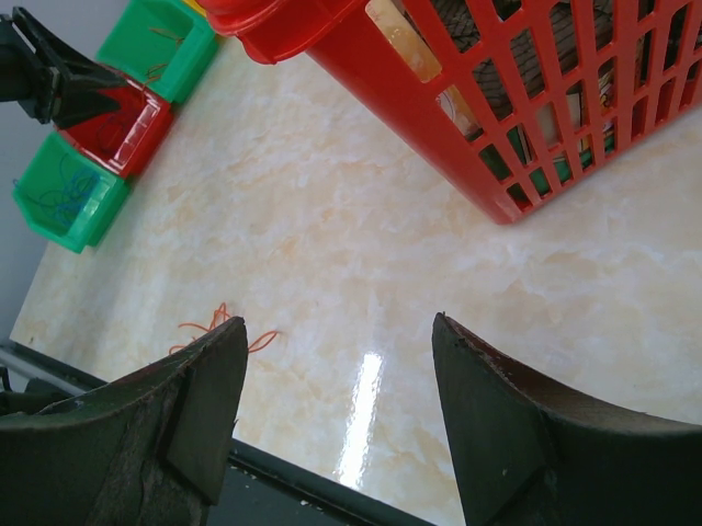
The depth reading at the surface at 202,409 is 9.9 cm.
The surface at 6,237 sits 71.2 cm from the camera.
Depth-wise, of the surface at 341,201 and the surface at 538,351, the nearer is the surface at 538,351.
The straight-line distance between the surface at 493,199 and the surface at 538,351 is 9.7 cm.
